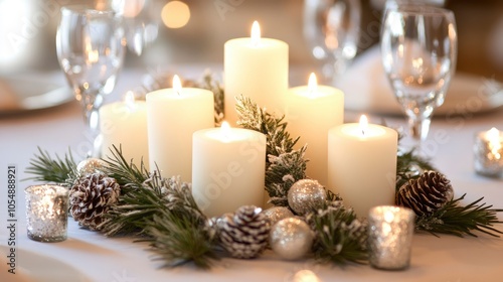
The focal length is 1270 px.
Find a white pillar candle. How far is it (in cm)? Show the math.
Pixel: (314, 122)
Edges: (313, 74), (316, 179)
Apparent span = sqrt((316 - 313)^2 + (179 - 74)^2) = 105 px
Real span: about 12.1 cm
Depth = focal length * real span / apparent span = 1270 * 12.1 / 105 = 146.4 cm
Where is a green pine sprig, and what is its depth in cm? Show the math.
Pixel: (276, 149)
Edges: (241, 95), (287, 205)
Apparent span = sqrt((287 - 241)^2 + (205 - 95)^2) = 119 px
Real span: about 13.3 cm
Depth = focal length * real span / apparent span = 1270 * 13.3 / 119 = 141.9 cm
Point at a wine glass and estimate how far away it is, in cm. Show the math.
Pixel: (418, 60)
Edges: (417, 5), (421, 153)
Apparent span = sqrt((421 - 417)^2 + (153 - 5)^2) = 148 px
Real span: about 18.9 cm
Depth = focal length * real span / apparent span = 1270 * 18.9 / 148 = 162.2 cm
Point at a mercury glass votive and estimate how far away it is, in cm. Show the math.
Pixel: (390, 237)
Edges: (389, 269), (391, 205)
Apparent span = sqrt((391 - 389)^2 + (269 - 205)^2) = 64 px
Real span: about 6.3 cm
Depth = focal length * real span / apparent span = 1270 * 6.3 / 64 = 125.0 cm
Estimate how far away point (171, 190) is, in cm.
133.4
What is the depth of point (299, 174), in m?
1.40
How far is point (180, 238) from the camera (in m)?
1.28
